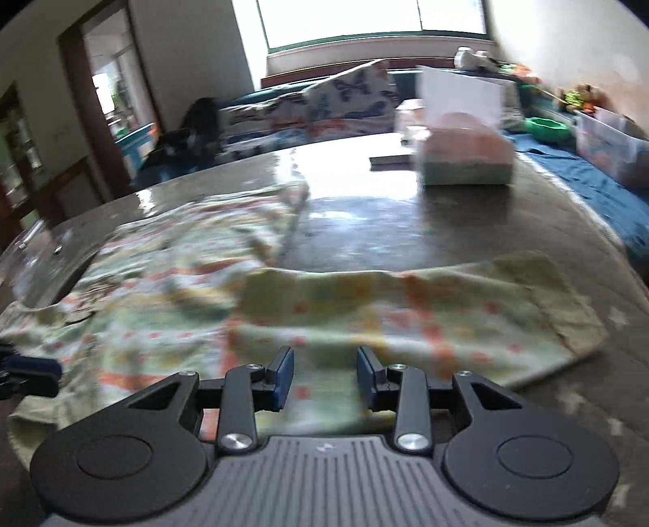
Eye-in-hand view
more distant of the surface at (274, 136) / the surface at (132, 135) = the surface at (132, 135)
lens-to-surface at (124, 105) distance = 2892 mm
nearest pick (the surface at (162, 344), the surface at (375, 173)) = the surface at (162, 344)
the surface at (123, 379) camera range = 185 mm
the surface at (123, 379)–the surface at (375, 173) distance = 369 mm
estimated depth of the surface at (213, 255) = 291 mm
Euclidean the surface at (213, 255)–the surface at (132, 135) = 3523 mm
